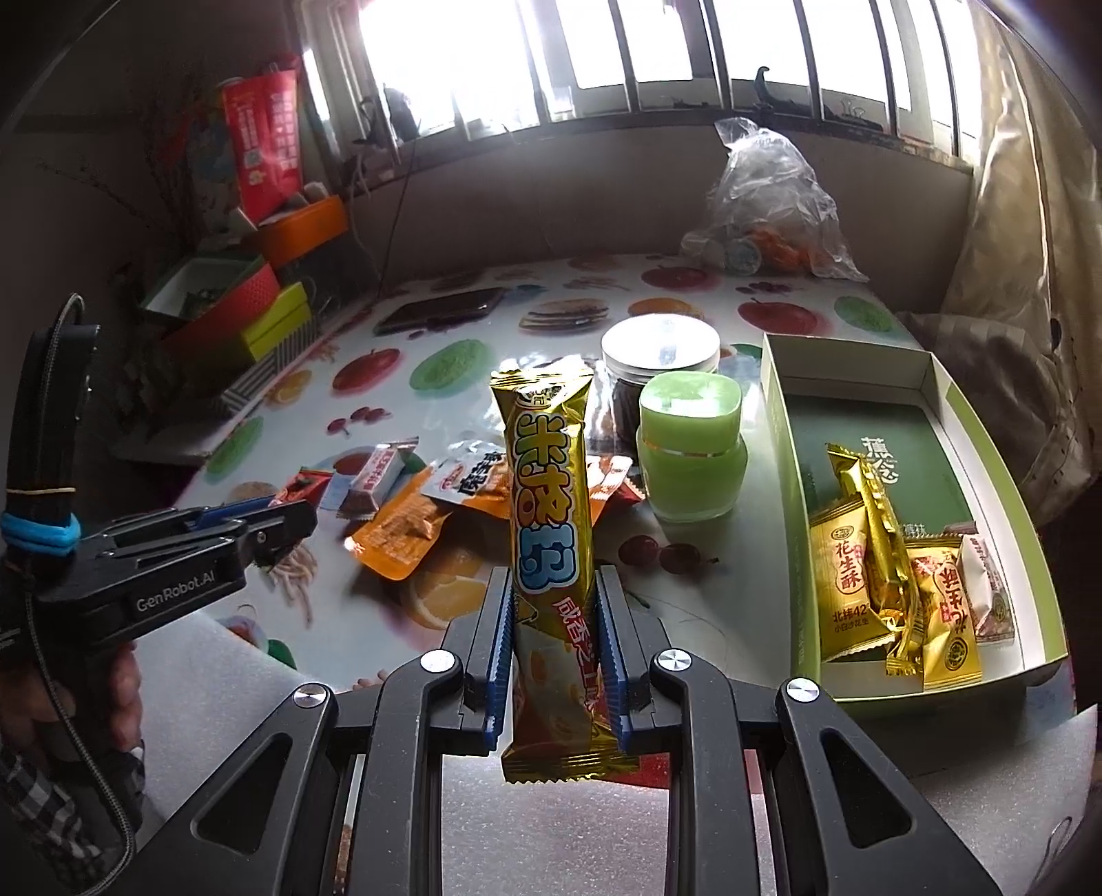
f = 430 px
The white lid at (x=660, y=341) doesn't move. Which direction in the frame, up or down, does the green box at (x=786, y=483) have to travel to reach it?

up

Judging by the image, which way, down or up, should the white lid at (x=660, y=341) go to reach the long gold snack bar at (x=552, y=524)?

down

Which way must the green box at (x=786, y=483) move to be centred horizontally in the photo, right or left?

left

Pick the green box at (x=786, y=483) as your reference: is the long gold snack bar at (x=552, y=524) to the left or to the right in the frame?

left

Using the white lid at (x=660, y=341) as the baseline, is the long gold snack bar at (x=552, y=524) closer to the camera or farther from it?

closer

